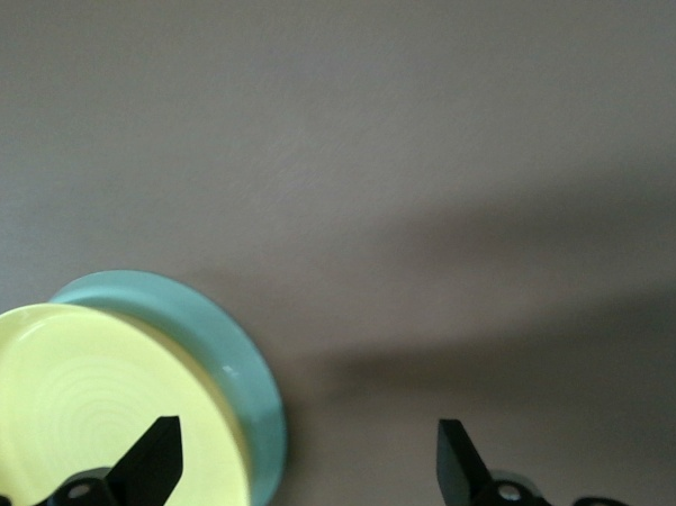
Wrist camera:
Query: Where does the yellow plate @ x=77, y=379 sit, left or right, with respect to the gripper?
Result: To reach the yellow plate @ x=77, y=379, the hand has to go left.
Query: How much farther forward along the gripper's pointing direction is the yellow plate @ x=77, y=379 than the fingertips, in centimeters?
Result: Along where the gripper points, the separation between its tips and the yellow plate @ x=77, y=379 is 8.3 centimeters.
